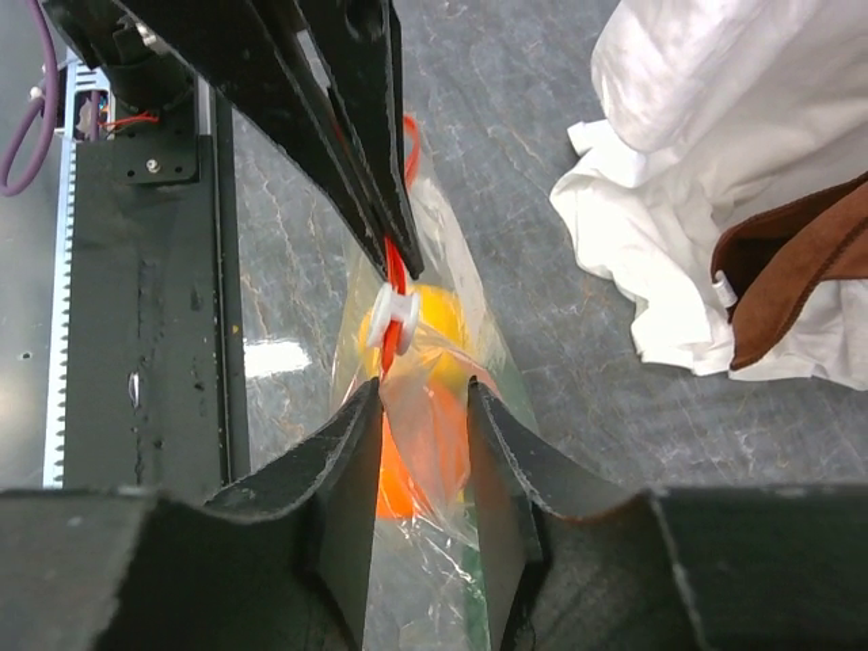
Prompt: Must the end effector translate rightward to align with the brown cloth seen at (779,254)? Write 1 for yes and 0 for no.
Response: 1

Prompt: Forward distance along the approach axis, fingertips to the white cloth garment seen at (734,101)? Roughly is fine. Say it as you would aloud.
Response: twenty-five centimetres

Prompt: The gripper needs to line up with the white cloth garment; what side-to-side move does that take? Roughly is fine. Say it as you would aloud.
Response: right by twenty centimetres

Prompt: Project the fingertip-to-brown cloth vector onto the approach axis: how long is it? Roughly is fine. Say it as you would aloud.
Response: seventeen centimetres

